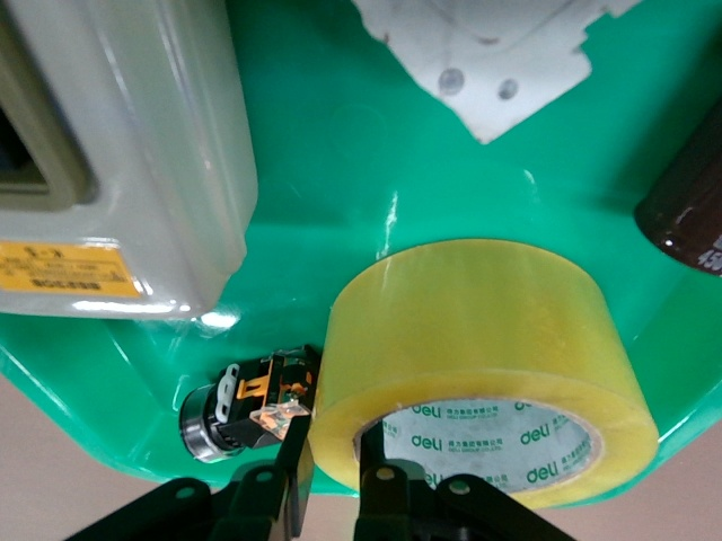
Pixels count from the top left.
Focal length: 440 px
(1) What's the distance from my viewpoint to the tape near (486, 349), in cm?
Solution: 10.7 centimeters
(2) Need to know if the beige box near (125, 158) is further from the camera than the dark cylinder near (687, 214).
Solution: No
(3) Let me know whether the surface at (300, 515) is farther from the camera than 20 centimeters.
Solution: No
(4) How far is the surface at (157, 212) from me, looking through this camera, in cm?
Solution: 7.5 centimeters
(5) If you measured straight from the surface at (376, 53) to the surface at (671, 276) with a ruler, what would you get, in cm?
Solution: 11.7 centimeters
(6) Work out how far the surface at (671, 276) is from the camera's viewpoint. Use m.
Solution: 0.141 meters
